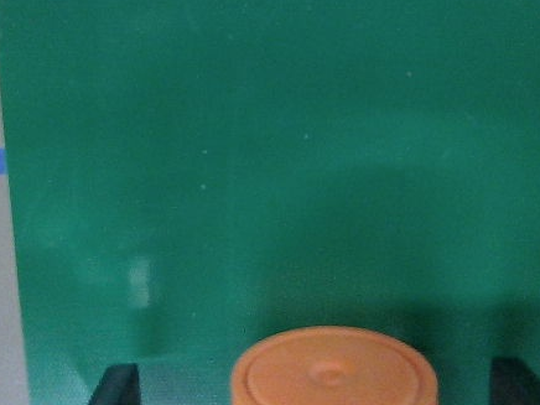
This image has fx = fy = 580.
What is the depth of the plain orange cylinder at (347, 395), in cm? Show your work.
Actual span ≈ 4.5 cm
Opposite edges: (232, 395), (436, 395)
Apparent span = 436 - 232 = 204 px
Distance = focal length × actual span / apparent span = 580 × 4.5 / 204 = 12.8 cm
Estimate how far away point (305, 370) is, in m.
0.134
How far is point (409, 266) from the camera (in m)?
0.145
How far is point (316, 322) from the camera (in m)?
0.149
